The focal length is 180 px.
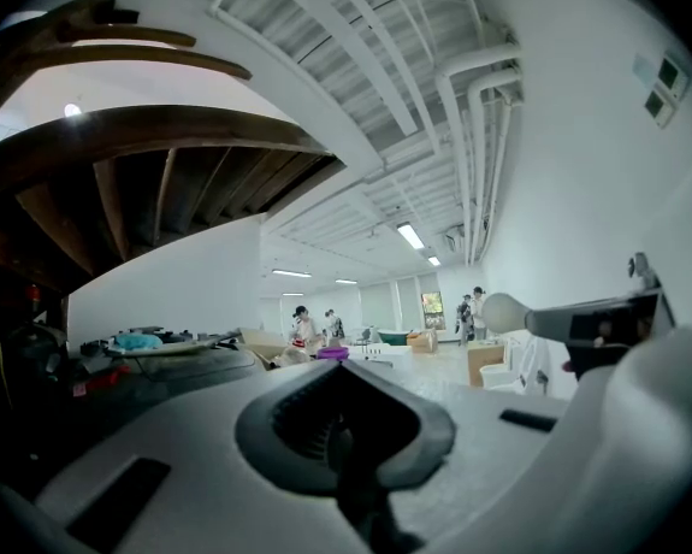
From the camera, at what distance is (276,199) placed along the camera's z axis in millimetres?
1931

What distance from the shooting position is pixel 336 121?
926 millimetres

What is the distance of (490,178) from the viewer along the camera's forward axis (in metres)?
1.68

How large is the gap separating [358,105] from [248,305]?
6.921 feet

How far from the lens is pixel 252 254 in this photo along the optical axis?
1953mm

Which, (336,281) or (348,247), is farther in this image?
(336,281)

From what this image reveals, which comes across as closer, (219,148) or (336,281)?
(219,148)

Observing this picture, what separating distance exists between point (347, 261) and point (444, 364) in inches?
133.65

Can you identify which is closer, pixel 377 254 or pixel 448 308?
pixel 377 254

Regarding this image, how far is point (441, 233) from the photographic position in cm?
345.3

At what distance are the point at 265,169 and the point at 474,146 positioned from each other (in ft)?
5.20

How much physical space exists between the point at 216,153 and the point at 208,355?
34.08 inches

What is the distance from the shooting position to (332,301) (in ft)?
19.99

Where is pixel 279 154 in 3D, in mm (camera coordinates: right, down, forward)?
(-435, -811, 1016)

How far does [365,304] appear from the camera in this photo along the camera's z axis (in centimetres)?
609.7

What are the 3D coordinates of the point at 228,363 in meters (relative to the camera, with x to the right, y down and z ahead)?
(-0.364, 0.272, 0.476)

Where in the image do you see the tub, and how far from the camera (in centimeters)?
(333, 353), 82.7 centimeters

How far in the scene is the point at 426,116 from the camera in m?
0.84
